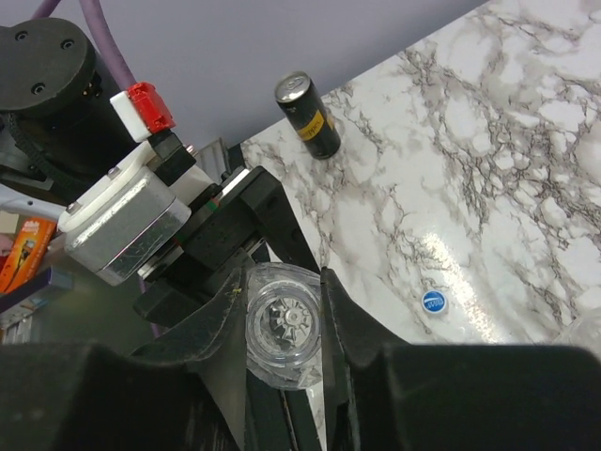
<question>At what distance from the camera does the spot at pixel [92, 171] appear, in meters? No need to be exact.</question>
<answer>0.21 meters.</answer>
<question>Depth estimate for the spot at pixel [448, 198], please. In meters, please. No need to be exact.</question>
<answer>It's roughly 0.50 meters from the lens.</answer>
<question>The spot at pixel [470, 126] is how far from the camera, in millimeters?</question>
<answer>Estimated at 532 millimeters.</answer>
